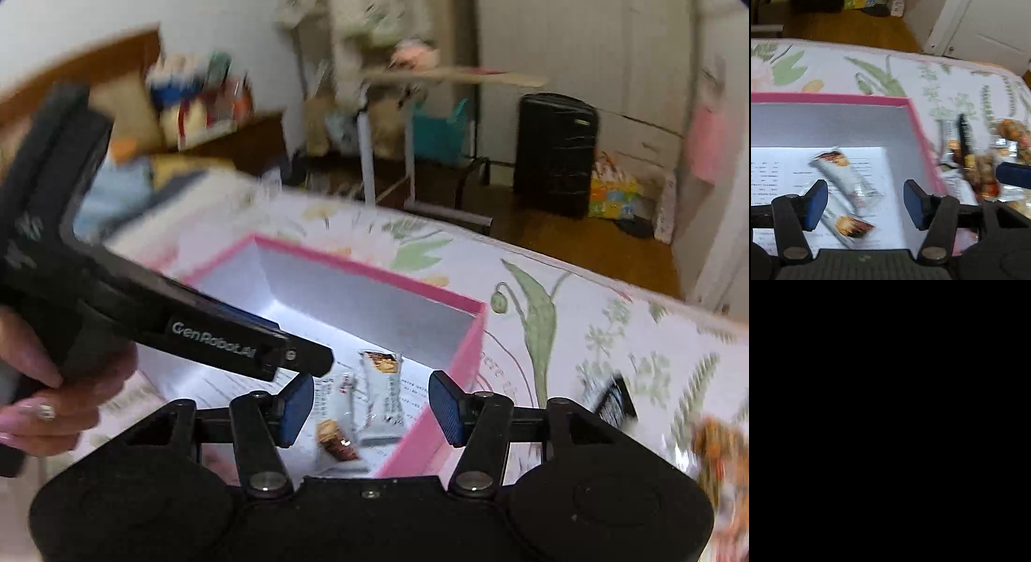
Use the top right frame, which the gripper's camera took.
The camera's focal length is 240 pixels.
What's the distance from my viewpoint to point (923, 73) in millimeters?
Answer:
Roughly 508 mm from the viewpoint.
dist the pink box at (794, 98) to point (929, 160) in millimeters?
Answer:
My estimate is 160 mm.
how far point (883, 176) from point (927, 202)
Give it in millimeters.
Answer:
Roughly 225 mm in a straight line.
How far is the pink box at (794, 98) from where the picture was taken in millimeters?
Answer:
Looks like 240 mm.
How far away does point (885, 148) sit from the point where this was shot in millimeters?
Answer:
It's roughly 354 mm from the lens.
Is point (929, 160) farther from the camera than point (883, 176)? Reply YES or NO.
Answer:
NO.
